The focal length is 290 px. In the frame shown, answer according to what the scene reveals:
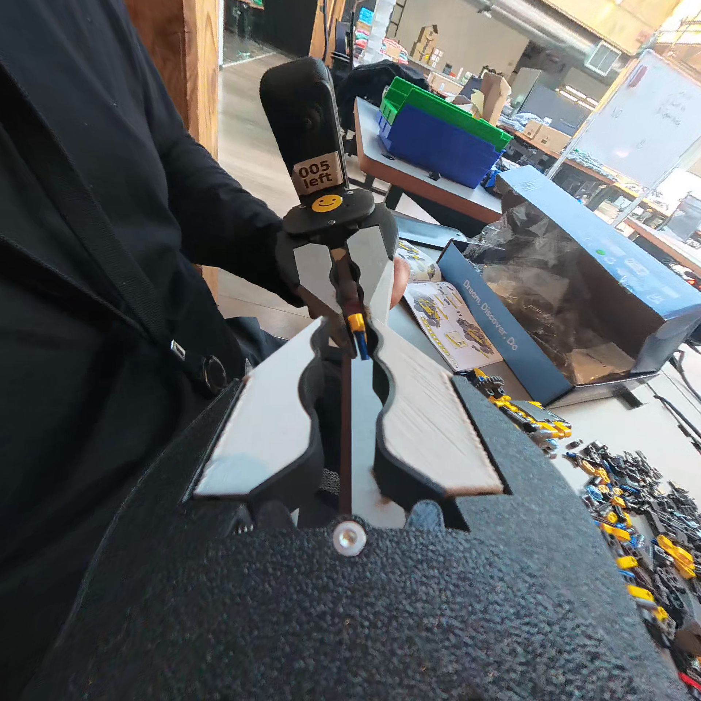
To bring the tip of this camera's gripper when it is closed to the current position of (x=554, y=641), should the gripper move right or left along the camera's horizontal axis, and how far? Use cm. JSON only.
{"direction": "right", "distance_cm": 2.9}

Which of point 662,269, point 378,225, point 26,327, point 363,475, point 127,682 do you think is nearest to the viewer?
point 127,682

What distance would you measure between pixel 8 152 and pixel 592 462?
0.55 m

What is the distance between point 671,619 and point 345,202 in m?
0.45

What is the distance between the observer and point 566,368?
0.39 m

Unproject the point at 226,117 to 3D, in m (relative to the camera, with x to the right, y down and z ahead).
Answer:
(-1.215, -2.275, 2.875)

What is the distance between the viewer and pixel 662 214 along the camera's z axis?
3843 mm

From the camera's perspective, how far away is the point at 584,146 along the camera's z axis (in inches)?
95.41

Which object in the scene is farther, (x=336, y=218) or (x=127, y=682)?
(x=336, y=218)

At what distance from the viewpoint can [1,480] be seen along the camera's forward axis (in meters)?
0.11

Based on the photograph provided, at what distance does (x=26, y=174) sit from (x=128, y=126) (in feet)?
0.27

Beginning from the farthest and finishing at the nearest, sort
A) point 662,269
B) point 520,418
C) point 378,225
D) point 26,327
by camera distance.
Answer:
point 662,269, point 520,418, point 378,225, point 26,327

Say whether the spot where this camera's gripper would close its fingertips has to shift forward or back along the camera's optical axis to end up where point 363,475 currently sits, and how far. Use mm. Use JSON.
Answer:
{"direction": "forward", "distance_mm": 106}

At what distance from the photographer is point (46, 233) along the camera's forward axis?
0.13 m

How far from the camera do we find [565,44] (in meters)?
4.75

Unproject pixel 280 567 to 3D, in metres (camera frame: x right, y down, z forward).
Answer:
(-0.011, 0.035, 0.048)

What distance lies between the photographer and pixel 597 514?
31.0 cm

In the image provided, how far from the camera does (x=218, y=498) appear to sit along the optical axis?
0.203 ft

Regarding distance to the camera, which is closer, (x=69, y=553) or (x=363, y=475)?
(x=69, y=553)

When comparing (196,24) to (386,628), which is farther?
(196,24)

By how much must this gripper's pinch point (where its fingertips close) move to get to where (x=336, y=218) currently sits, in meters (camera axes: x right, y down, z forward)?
(-0.010, -0.084, 0.067)

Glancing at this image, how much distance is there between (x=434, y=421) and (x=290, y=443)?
0.04 metres

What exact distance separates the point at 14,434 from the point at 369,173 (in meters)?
0.72

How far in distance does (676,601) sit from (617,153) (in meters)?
3.43

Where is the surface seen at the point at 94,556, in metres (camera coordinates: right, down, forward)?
(-0.125, 0.100, 0.143)

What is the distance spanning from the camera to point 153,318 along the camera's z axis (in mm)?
177

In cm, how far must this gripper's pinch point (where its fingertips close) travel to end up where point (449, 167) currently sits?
79.1
